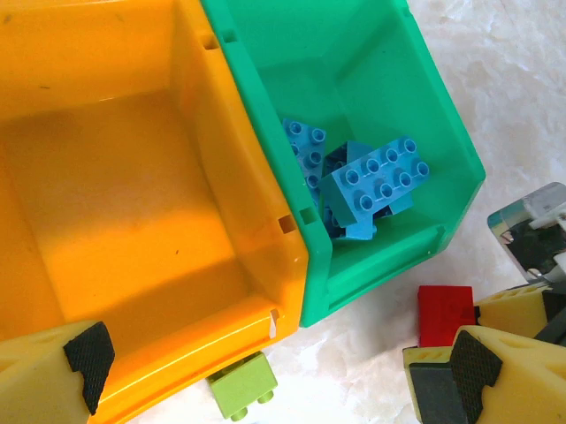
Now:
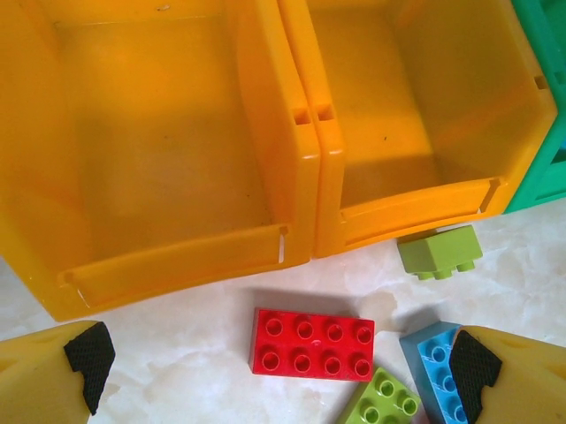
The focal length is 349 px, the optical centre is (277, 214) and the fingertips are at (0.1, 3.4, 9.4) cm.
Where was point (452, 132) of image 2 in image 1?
[242, 242]
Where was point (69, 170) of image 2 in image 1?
out of view
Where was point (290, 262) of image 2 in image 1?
out of view
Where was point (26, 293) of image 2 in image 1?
out of view
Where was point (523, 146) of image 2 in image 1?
[288, 281]
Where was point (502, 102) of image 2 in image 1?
[263, 233]
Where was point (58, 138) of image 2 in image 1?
out of view
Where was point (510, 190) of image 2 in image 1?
[293, 317]
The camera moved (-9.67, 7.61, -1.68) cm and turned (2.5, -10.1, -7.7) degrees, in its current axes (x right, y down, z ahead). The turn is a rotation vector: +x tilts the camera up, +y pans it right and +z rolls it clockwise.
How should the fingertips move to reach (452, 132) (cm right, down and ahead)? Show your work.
Same point in image 1: (242, 242)
Lens distortion: small
Corrected for the turn = (242, 242) rotated by (-2.5, 10.1, 7.7) degrees = (299, 256)
Disparity in x = 299 - 452 = -153 px
Pixels from centre = 299 - 277 = 22 px
Depth = (focal length * move right - pixels from centre * move ahead) / disparity = (349 * (-9.67) - 22 * (-1.68)) / (-153) = (-3374.83 - (-36.96)) / (-153) = -3337.87 / (-153) = 21.8 cm
Right of the camera: about 11.1 cm
Down from the camera: about -5.2 cm
From the fingertips = (right, down, depth) - fingertips = (11.1, -5.2, 21.8) - (0.1, 3.4, 9.4) = (11.0, -8.6, 12.4) cm
Between the fingers? no
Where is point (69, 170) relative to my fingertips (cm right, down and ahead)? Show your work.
Same point in image 1: out of view, so can't triangulate
Estimated depth: about 17.6 cm
Right of the camera = (x - centre x) * depth / focal length = (69 - 277) * 17.6 / 349 = -10.5 cm
Down from the camera = (y - centre y) * depth / focal length = (170 - 214) * 17.6 / 349 = -2.2 cm
From the fingertips = (right, down, depth) - fingertips = (-10.5, -2.2, 17.6) - (0.1, 3.4, 9.4) = (-10.6, -5.6, 8.2) cm
Between the fingers? no
